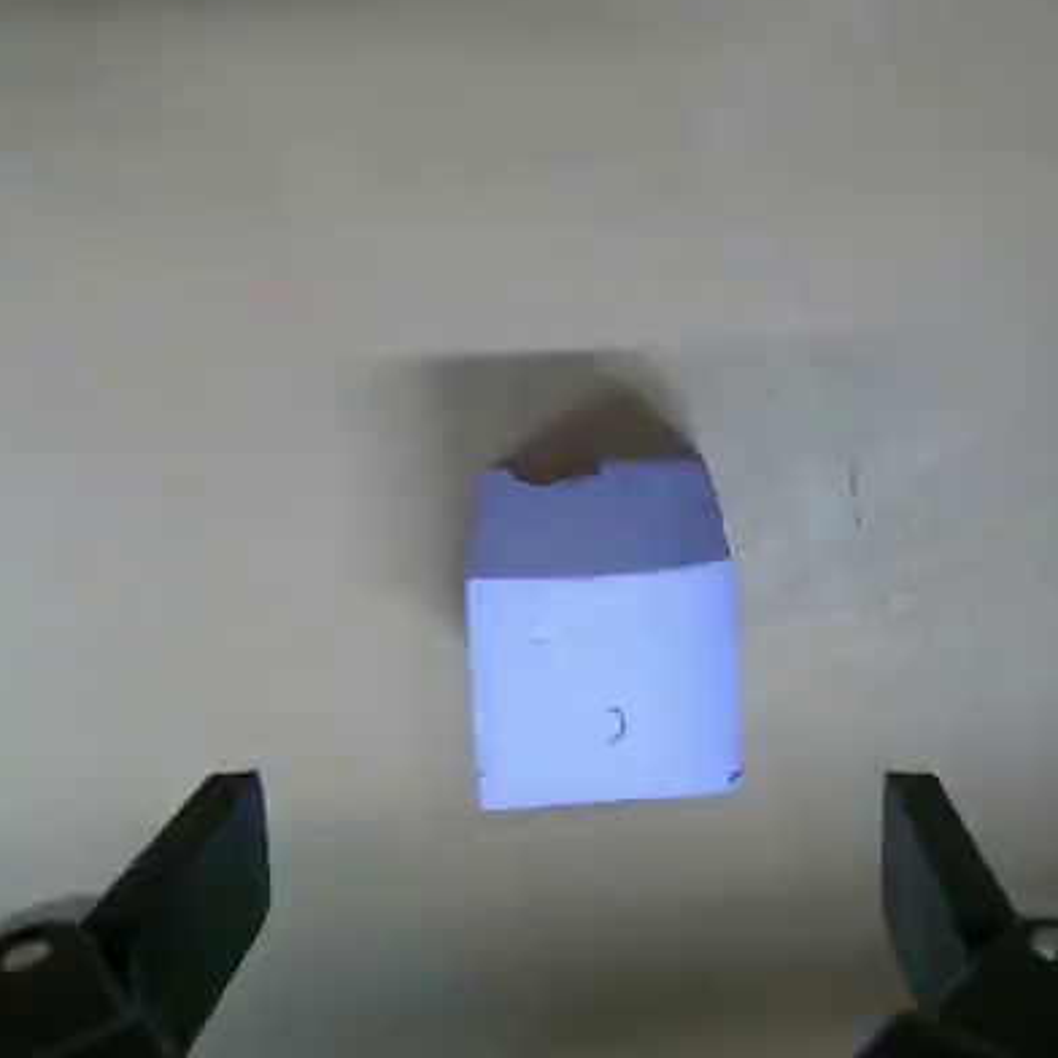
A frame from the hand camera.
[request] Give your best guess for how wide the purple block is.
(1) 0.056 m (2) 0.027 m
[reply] 1
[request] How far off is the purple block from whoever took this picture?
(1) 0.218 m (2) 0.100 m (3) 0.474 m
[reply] 1
